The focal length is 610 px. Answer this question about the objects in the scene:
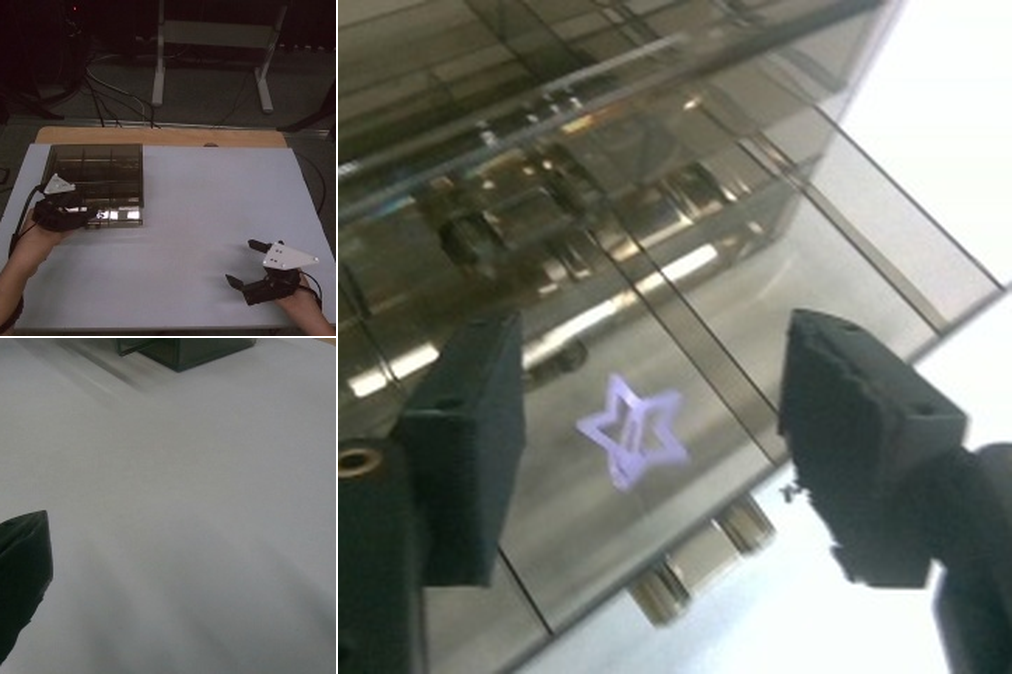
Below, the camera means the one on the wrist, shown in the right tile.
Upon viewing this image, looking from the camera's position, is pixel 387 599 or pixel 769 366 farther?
pixel 769 366

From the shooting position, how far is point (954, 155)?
0.294 m

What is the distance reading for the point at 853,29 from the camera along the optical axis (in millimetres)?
161

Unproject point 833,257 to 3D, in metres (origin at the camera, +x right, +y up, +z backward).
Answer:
(0.061, 0.031, -0.250)

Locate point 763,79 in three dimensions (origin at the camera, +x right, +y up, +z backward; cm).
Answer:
(2.1, 6.2, -15.1)

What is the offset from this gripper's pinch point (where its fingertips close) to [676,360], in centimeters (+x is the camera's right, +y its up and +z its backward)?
(0.5, -0.1, -9.9)

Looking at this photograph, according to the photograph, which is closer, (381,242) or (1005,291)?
(381,242)

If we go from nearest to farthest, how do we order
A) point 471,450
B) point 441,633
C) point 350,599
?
1. point 350,599
2. point 471,450
3. point 441,633

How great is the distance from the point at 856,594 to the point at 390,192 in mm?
167

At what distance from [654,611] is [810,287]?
14.6 centimetres

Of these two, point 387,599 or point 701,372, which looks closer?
point 387,599

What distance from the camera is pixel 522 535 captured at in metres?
0.174

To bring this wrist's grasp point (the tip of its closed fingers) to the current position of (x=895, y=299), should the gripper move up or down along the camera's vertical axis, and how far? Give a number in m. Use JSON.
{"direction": "up", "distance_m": 0.022}

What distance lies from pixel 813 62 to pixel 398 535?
0.150 m

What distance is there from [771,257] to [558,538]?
0.133 metres

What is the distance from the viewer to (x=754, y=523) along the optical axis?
14.0cm

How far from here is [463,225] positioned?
0.378 ft

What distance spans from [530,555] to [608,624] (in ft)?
0.096

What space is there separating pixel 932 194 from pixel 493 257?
223mm

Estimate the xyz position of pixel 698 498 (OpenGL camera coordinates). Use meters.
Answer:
(0.007, -0.050, -0.190)

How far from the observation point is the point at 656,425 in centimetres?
20.0

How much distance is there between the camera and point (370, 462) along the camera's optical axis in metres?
0.070

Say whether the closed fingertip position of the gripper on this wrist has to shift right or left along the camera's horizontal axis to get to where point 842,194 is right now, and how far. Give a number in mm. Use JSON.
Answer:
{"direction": "right", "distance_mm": 74}

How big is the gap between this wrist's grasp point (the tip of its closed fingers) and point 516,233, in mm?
40

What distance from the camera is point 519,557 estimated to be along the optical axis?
0.171m

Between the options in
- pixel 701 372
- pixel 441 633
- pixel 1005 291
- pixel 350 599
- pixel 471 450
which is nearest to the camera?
pixel 350 599

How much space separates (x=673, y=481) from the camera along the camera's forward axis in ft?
0.628
